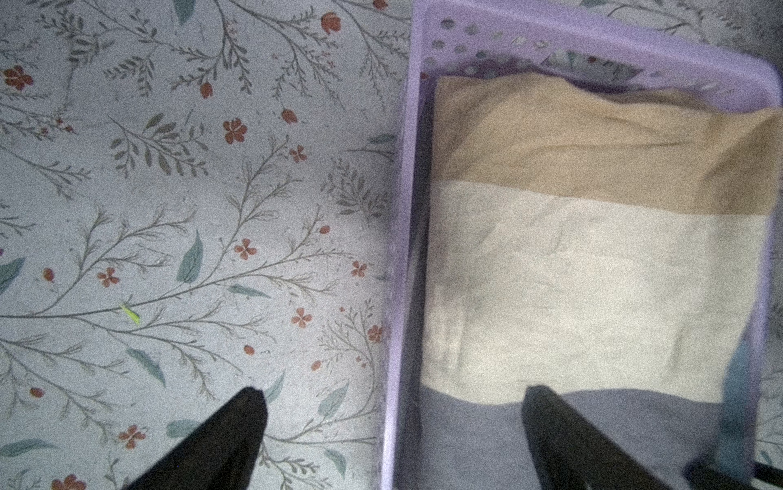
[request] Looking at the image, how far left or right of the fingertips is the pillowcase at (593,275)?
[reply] Right: 4.2 inches.
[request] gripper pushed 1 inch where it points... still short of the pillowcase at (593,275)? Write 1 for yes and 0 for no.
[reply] 1
